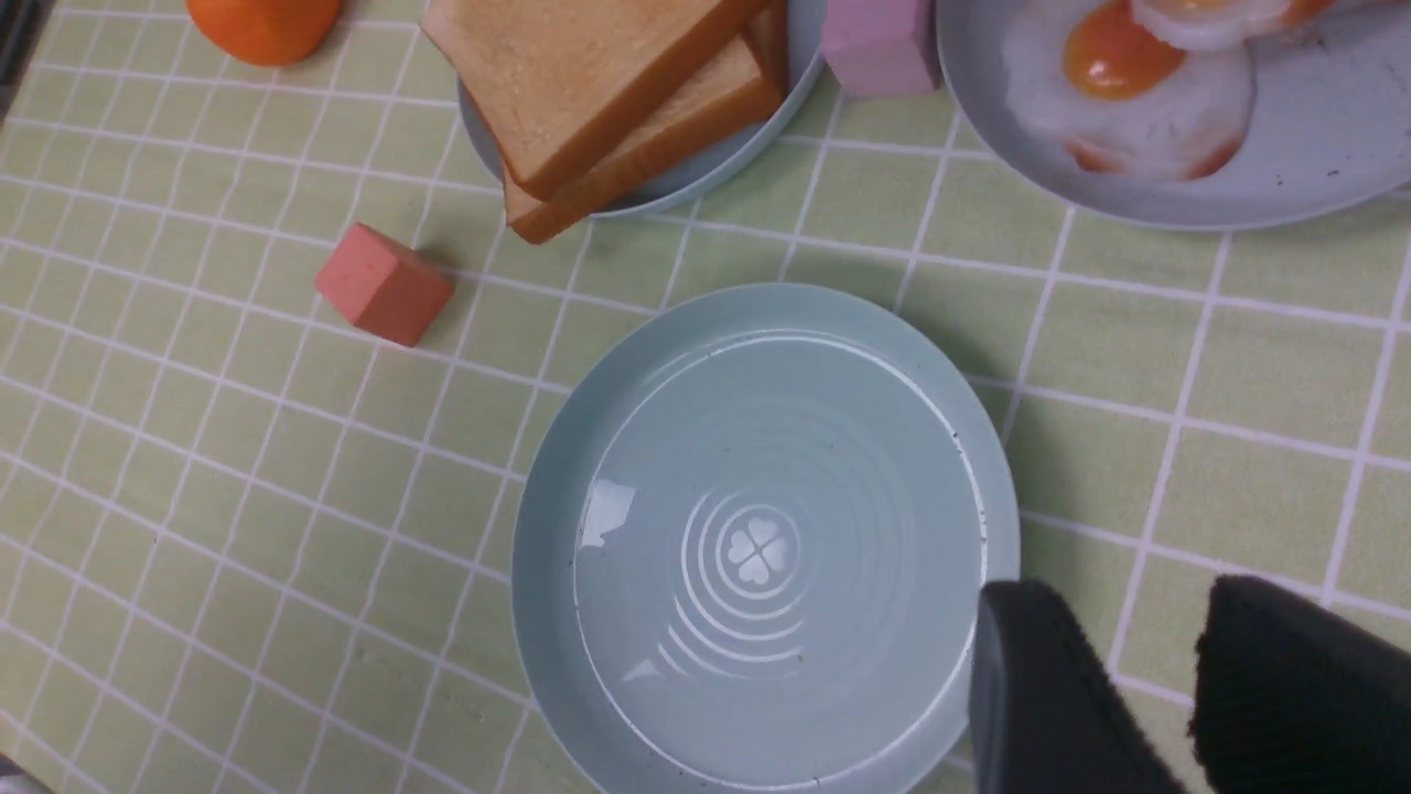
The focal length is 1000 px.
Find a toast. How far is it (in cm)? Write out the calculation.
Location: (728, 97)
Edges: (507, 223), (767, 68)
Size in pixels = √((767 − 507)² + (223 − 68)²) = 303 px
Actual size ≈ 11.6 cm
Depth = focal length × actual size ÷ size in pixels = 1000 × 11.6 ÷ 303 = 38.3 cm
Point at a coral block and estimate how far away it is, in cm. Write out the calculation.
Location: (379, 282)
Edges: (355, 325), (410, 249)
Size in pixels = √((410 − 355)² + (325 − 249)²) = 94 px
Actual size ≈ 4.0 cm
Depth = focal length × actual size ÷ size in pixels = 1000 × 4.0 ÷ 94 = 42.6 cm
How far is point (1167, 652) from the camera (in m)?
0.29
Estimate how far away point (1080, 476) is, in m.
0.31
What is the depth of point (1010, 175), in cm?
34.6
